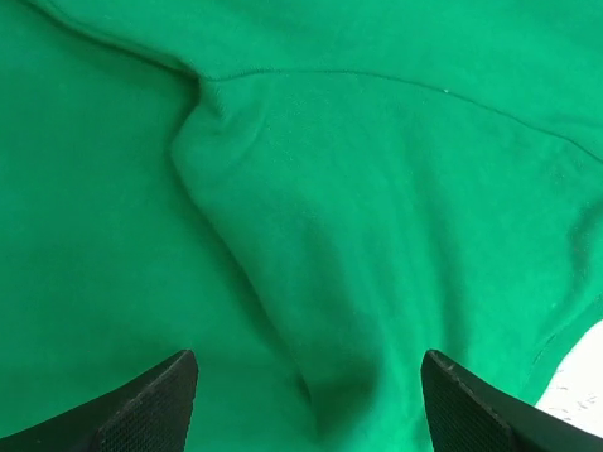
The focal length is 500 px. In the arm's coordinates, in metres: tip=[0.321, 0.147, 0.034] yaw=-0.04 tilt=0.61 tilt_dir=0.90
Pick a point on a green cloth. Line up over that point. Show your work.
Green cloth: pixel (309, 187)
Where the gripper would land: (286, 334)
Offset right in the image ≈ 0.006 m
Offset up in the image ≈ 0.049 m
Image right, in the arm's axes = (cos(yaw), sin(yaw)) = (cos(-0.04), sin(-0.04)) = (0.999, -0.040)
Image up, in the arm's axes = (-sin(yaw), cos(yaw)) = (0.040, 0.999)
Move = offset right × image right + offset up × image up = 0.006 × (0.999, -0.040) + 0.049 × (0.040, 0.999) = (0.008, 0.049) m
Goal = tip + move = (0.321, 0.147) + (0.008, 0.049) = (0.329, 0.196) m
Length of the move = √(0.008² + 0.049²) = 0.050 m
Lined up before the move (within 0.02 m)? 0.050 ≥ 0.02, so no
